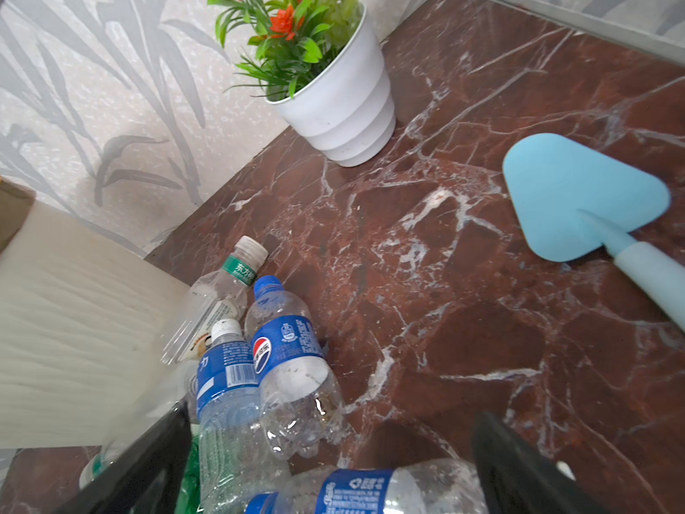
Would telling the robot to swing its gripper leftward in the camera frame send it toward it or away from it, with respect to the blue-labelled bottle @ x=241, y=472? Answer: toward it
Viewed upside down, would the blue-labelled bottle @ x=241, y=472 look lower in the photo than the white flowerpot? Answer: no
